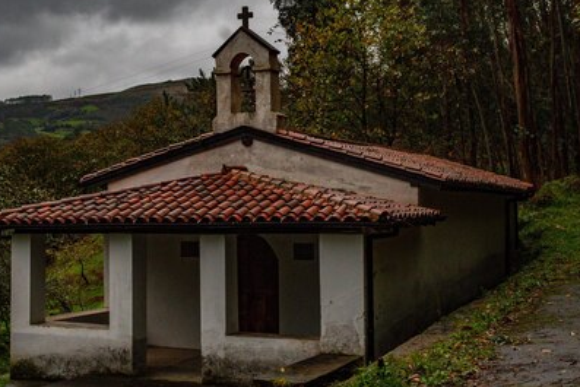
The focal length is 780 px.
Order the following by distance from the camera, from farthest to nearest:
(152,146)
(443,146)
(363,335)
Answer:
(152,146) > (443,146) > (363,335)

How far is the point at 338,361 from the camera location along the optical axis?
10248 millimetres

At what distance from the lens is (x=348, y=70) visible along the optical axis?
2767cm

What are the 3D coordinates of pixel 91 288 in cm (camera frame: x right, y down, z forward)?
(-815, 390, 3170)

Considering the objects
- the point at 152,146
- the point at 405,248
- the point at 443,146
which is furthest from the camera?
the point at 152,146

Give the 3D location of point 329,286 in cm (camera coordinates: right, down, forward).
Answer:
(53, 126, 1072)

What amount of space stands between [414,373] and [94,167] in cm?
3621

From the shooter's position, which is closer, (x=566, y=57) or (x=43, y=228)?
(x=43, y=228)

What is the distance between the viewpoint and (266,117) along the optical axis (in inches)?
526

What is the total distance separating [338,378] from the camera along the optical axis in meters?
9.82

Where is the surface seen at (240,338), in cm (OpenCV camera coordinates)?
(-69, 201, 1092)

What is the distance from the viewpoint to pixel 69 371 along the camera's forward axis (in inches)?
462

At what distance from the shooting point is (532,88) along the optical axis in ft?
121

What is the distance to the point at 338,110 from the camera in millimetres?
28117

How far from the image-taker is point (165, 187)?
42.6ft

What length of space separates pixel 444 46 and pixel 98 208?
22.1 metres

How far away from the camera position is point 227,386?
35.6 feet

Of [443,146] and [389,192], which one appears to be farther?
[443,146]

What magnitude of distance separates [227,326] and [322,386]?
2045mm

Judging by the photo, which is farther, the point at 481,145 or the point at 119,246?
the point at 481,145

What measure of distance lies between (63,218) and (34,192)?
27.5 ft

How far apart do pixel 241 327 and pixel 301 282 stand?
1.33m

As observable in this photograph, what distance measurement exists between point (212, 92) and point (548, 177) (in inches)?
616
